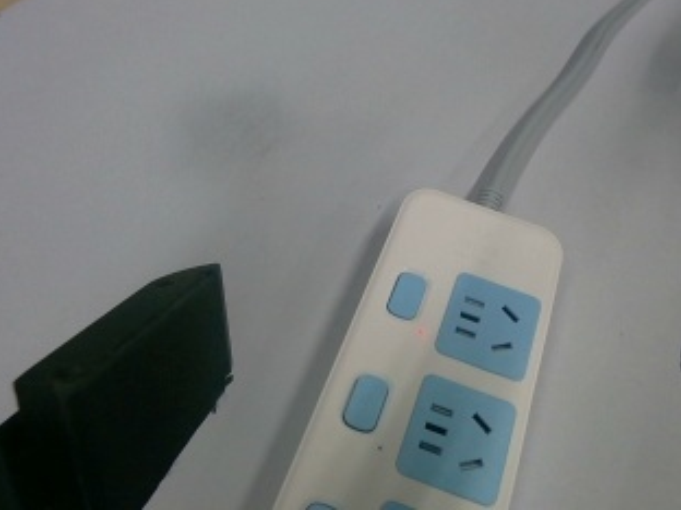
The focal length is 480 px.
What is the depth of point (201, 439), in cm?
17.9
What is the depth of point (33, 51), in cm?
25.3
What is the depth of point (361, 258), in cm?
21.9
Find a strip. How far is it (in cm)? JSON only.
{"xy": [439, 356], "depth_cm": 17.2}
